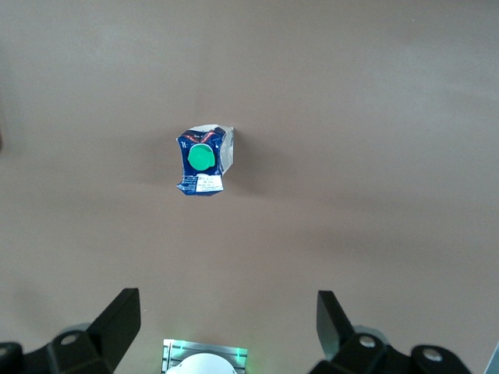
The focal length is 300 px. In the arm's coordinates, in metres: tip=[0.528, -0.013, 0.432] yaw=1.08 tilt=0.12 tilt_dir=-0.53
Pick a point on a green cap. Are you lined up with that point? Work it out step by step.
Green cap: at (201, 156)
Where the gripper would land: (244, 166)
Error right in the image: about -0.051 m
Error up in the image: about 0.045 m
Image right, in the arm's axes = (cos(yaw), sin(yaw)) = (cos(1.08), sin(1.08)) = (0.471, 0.882)
Image up, in the arm's axes = (-sin(yaw), cos(yaw)) = (-0.882, 0.471)
Move = error right * image right + error up * image up = -0.051 * (0.471, 0.882) + 0.045 * (-0.882, 0.471) = (-0.064, -0.024) m
Goal = tip + move = (0.528, -0.013) + (-0.064, -0.024) = (0.464, -0.037) m
Distance to move = sqrt((-0.064)^2 + (-0.024)^2) = 0.068 m
Lined up (within 0.02 m)? 0.068 >= 0.02, so no
